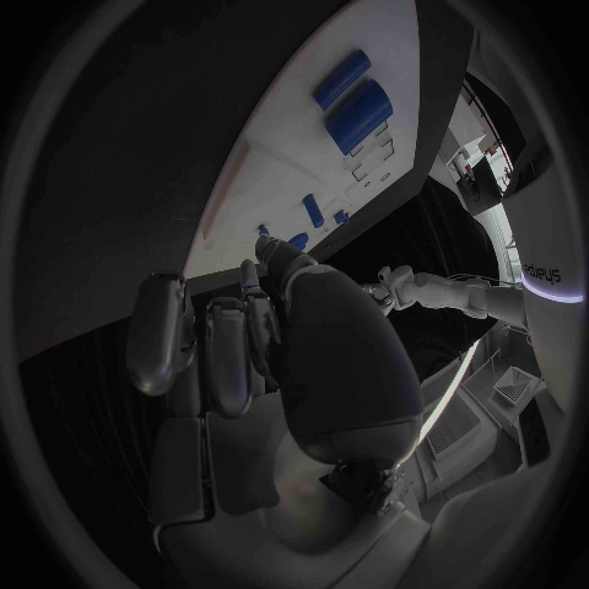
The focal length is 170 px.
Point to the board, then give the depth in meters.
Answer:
(282,136), 0.119 meters

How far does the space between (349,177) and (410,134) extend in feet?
0.41

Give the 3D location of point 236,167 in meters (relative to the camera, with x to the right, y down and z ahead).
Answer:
(-0.045, -0.083, 0.117)

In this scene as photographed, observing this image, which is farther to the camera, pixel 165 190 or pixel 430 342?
pixel 430 342

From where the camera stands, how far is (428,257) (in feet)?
3.41

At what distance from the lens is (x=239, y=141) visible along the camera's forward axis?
107mm

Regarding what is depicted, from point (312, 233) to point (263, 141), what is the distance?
280 mm

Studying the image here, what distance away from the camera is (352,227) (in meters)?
0.54

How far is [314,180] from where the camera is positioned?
189 mm

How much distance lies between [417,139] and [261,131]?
29.0 centimetres

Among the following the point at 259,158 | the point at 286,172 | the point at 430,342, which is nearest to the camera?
the point at 259,158

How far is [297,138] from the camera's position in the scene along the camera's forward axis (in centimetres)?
12.7

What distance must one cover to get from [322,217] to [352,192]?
0.13 m

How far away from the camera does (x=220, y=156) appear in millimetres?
114

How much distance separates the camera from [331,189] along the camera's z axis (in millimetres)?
238

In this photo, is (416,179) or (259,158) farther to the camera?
(416,179)

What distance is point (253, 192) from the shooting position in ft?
0.49

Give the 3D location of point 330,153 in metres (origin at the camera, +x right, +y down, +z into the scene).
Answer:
(0.047, -0.132, 0.164)
